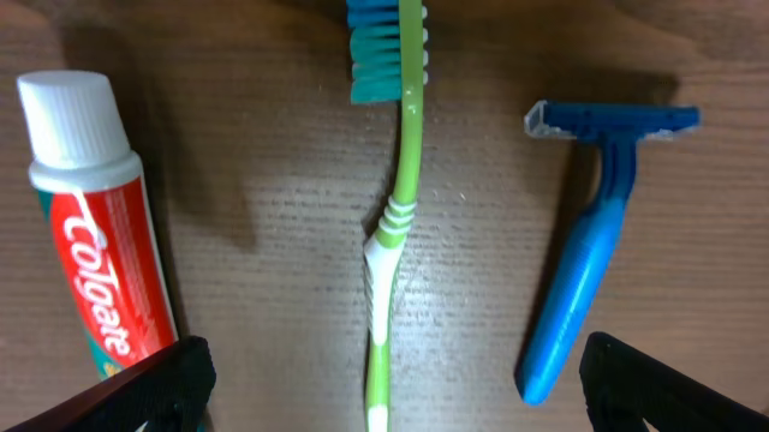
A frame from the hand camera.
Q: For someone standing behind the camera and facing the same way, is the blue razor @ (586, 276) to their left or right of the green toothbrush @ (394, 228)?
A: right
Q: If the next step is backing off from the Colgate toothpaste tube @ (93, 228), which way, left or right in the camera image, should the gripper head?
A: right
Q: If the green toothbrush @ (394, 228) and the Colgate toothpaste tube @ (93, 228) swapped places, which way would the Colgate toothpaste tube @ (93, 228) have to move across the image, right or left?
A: right
